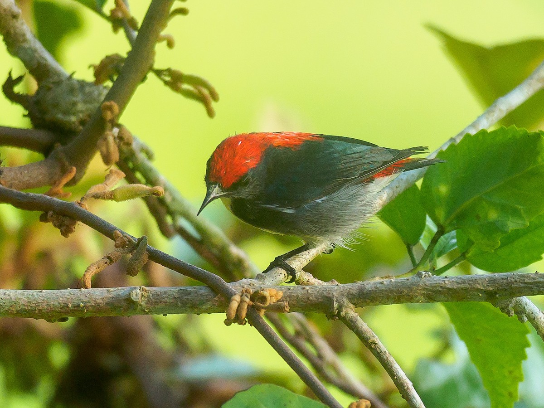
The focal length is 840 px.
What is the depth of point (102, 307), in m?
0.17
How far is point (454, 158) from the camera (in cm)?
21.5
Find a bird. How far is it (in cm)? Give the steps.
Location: (304, 184)
Endpoints: (206, 185), (439, 161)
Size in the image = √((439 - 206)² + (185 - 161)²) = 234 px
Real size ≈ 7.8 cm
Depth = focal length · real size / size in the image = 840 · 7.8 / 234 = 28.0 cm
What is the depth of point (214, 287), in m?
0.18
